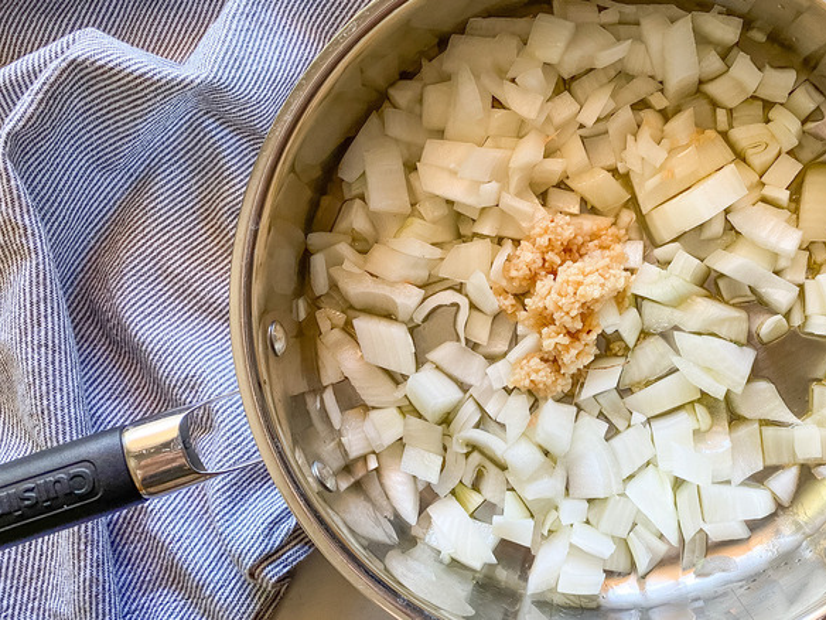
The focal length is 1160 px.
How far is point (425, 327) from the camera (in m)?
0.466
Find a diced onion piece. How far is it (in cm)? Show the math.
Pixel: (696, 204)
Edge pixels: (651, 232), (740, 179)
Size in pixels = sqrt((740 - 651)^2 + (232 - 179)^2) = 104 px
Actual size: about 4.0 cm
Depth = focal length * actual size / size in pixels = 1160 * 4.0 / 104 = 44.6 cm
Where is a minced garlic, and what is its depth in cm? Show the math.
Pixel: (562, 295)
Edge pixels: (536, 394), (582, 215)
Size in pixels = sqrt((582 - 536)^2 + (394 - 215)^2) = 185 px
Actual size: about 7.0 cm
Depth = focal length * actual size / size in pixels = 1160 * 7.0 / 185 = 43.9 cm
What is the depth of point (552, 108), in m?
0.457
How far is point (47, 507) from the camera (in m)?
0.379
